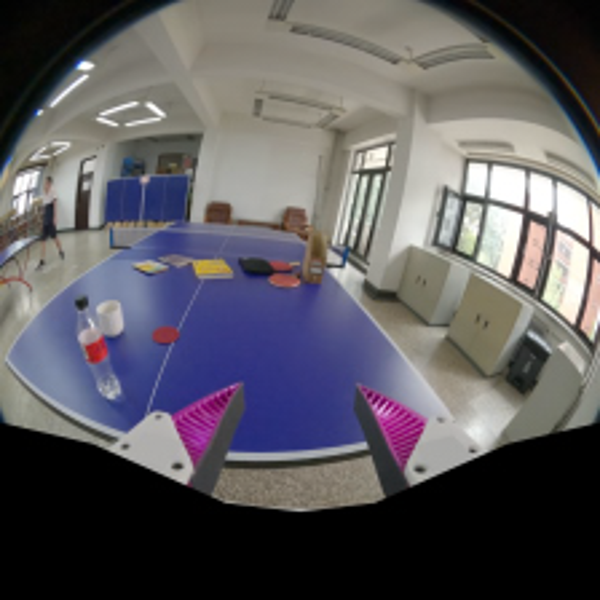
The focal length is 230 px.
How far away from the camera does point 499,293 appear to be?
6.015ft

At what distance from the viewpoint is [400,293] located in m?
3.611

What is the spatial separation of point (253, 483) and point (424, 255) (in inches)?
132.90

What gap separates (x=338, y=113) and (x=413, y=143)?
5.799ft

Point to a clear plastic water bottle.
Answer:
(92,338)

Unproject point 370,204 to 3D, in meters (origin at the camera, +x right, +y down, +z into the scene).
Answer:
(1.641, -2.196, 4.977)

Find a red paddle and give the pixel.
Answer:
[167,336]

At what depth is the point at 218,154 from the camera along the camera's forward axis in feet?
17.710

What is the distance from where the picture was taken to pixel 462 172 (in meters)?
3.074

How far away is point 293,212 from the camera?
6.313 meters

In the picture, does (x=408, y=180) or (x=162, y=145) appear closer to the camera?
(x=408, y=180)

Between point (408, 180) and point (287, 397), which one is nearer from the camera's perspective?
point (287, 397)

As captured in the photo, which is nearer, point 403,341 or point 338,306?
point 338,306

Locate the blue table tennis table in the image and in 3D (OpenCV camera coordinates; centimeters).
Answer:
[269, 336], at (-10.0, 11.9, 74.5)

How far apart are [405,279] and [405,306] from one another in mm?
428

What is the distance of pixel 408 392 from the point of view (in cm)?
58.3

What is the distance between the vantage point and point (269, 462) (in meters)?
0.357

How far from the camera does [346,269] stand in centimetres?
488.5

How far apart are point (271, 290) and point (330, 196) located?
6351 mm

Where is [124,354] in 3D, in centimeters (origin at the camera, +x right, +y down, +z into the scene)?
(-48.8, 15.4, 49.8)
